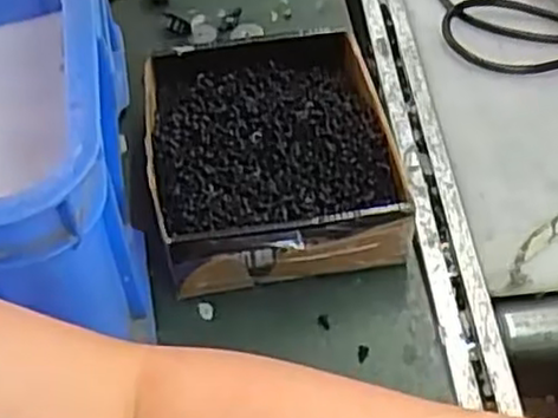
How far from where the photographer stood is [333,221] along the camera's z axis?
0.53 m

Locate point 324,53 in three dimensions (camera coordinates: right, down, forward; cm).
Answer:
(3.7, -12.5, 66.0)

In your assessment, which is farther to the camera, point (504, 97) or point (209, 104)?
point (504, 97)

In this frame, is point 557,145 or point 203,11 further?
point 203,11

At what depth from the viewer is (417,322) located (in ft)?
1.81

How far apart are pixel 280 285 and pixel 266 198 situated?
61 millimetres

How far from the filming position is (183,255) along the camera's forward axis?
0.53 meters

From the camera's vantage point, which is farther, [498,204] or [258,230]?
[498,204]

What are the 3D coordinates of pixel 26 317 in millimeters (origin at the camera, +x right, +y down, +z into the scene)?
(-99, 43, 331)

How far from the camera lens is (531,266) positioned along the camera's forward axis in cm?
58.2

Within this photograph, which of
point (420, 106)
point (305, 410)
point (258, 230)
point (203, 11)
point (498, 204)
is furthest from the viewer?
point (203, 11)

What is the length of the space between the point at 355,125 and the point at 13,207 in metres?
0.30

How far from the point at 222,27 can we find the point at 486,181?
28.6 cm

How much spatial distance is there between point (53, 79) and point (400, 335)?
360 mm

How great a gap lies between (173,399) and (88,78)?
17.5 centimetres

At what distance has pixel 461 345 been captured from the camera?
1.793 feet

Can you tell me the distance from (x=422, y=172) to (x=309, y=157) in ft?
0.35

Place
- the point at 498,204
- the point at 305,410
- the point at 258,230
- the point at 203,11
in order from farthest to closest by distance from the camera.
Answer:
1. the point at 203,11
2. the point at 498,204
3. the point at 258,230
4. the point at 305,410

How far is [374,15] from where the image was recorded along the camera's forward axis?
2.545ft

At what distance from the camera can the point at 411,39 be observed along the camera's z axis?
74.6 centimetres

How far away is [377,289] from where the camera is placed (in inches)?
22.19

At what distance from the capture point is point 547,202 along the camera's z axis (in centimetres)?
61.6

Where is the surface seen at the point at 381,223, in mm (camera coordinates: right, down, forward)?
(66, 10, 532)
